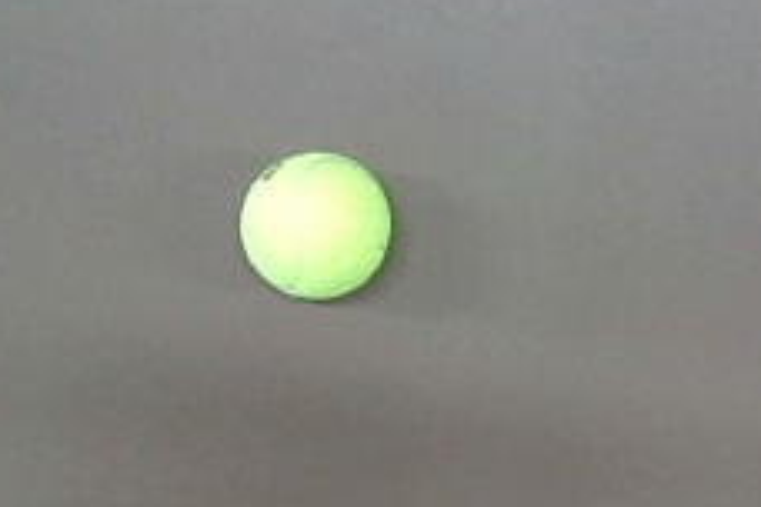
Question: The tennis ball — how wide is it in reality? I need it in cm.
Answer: Roughly 6.4 centimetres.

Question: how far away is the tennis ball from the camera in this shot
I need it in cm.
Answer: Roughly 55.7 centimetres.

